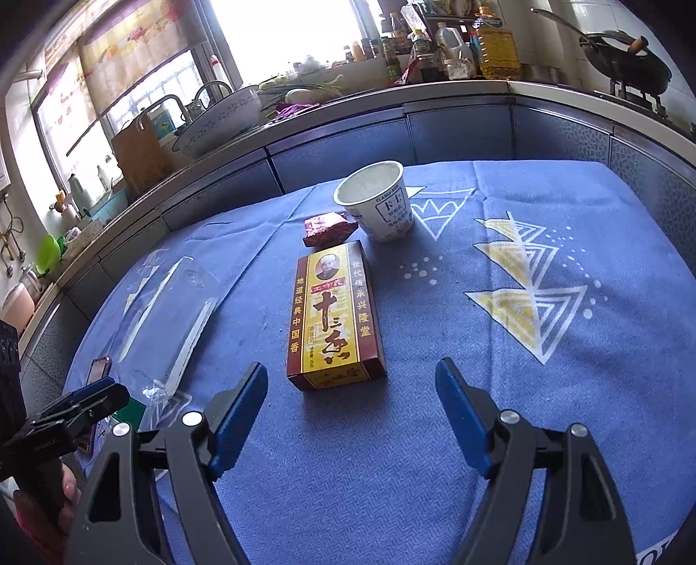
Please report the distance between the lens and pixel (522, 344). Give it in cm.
Estimated at 14.5 cm.
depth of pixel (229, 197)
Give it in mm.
Approximately 649 mm.
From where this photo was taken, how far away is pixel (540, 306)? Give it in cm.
I'd estimate 15.2 cm.
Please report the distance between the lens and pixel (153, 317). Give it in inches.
It's about 7.7 in away.
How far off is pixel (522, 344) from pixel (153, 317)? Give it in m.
About 0.295 m, straight-line.
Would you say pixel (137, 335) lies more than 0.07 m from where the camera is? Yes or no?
yes
